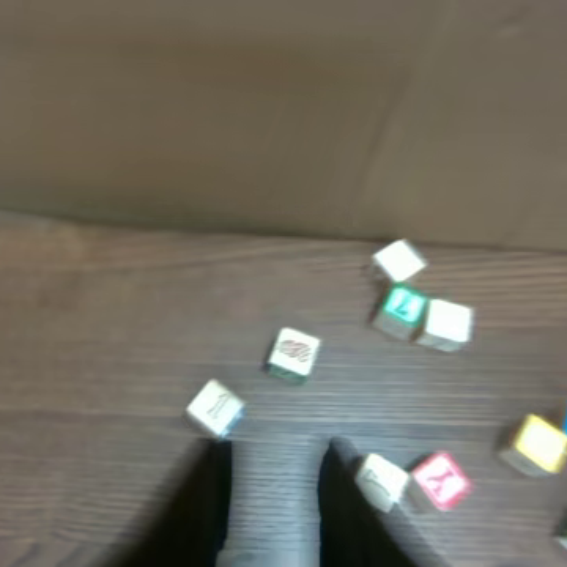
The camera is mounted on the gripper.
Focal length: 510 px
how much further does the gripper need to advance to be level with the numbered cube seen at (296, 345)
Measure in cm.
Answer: 25.7 cm
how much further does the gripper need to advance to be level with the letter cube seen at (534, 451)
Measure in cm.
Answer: 20.1 cm
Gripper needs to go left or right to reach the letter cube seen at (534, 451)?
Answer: Right
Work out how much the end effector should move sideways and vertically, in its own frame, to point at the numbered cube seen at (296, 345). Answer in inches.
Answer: 1.1 in right, then 5.5 in down
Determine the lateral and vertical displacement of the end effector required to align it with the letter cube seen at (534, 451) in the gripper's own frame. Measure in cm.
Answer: 19.6 cm right, then 19.2 cm down
